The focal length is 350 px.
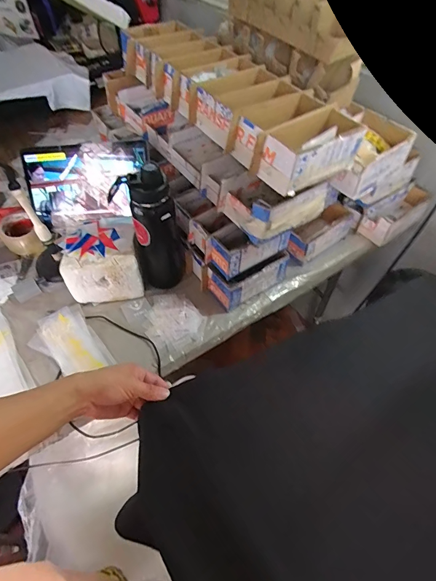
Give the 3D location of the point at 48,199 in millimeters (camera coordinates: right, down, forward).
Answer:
(-373, -201, 761)

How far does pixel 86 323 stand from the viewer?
71.7 centimetres

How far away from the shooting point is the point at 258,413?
1.622 ft

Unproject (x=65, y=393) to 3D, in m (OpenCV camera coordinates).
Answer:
(-0.201, 0.136, 0.457)

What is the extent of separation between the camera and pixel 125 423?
3.125 ft

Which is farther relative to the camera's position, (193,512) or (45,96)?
(45,96)

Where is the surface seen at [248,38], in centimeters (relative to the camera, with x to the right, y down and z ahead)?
(7.1, -59.4, 82.3)

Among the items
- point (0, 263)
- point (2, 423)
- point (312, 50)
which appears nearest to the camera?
point (2, 423)

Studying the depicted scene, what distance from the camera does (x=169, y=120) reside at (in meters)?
0.82

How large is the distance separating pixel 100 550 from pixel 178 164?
3.068 feet

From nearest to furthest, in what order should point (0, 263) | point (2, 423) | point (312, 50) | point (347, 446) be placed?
point (2, 423) < point (347, 446) < point (312, 50) < point (0, 263)

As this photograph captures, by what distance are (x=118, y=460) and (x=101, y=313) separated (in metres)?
0.49

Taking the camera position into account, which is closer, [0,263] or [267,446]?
[267,446]

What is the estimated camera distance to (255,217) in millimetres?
593

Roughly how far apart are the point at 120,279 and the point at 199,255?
176 mm

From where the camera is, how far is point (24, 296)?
0.78 meters

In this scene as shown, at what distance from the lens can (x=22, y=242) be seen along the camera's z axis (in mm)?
837

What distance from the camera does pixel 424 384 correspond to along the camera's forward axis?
477 mm

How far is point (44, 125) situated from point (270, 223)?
1.22 metres

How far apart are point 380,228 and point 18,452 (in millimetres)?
820

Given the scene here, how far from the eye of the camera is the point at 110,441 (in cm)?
95.2

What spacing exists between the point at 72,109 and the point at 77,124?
162mm

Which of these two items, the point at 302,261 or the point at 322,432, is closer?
the point at 322,432
